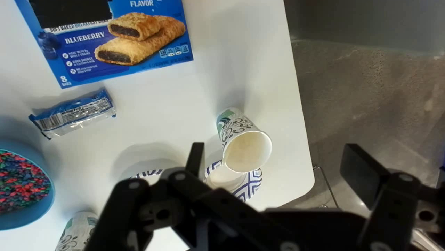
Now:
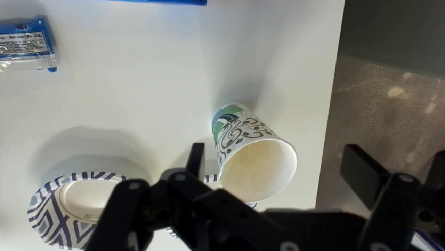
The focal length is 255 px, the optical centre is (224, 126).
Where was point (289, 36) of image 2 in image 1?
[254, 57]
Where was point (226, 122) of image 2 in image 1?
[223, 123]
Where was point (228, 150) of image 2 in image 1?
[225, 143]
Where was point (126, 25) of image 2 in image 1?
[149, 79]
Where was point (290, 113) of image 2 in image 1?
[271, 105]
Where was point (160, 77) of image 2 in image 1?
[176, 104]
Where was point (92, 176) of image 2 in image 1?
[148, 174]
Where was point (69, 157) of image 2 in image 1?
[131, 165]
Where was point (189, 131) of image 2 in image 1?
[201, 133]
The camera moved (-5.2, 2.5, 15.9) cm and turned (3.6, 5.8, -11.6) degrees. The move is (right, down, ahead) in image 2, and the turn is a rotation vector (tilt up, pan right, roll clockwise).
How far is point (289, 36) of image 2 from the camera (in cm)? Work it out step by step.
In image 1: (254, 57)
Lens distortion: small
Without the rotation = (254, 57) rotated by (-3.6, -5.8, 11.6) degrees = (239, 79)
Parallax in x = 239 - 289 = -50 px
Pixels from centre = 239 - 224 = 15 px
Depth = (focal length * move right - pixels from centre * move ahead) / parallax = (255 * (-5.2) - 15 * 15.9) / (-50) = (-1326 - 238.5) / (-50) = -1564.5 / (-50) = 31.3 cm
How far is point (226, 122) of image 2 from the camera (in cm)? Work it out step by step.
In image 1: (223, 123)
Lens distortion: small
Without the rotation = (223, 123) rotated by (-3.6, -5.8, 11.6) degrees = (196, 136)
Parallax in x = 196 - 226 = -30 px
Pixels from centre = 196 - 224 = -28 px
Depth = (focal length * move right - pixels from centre * move ahead) / parallax = (255 * (-5.2) - (-28) * 15.9) / (-30) = (-1326 - (-445.2)) / (-30) = -880.8 / (-30) = 29.4 cm
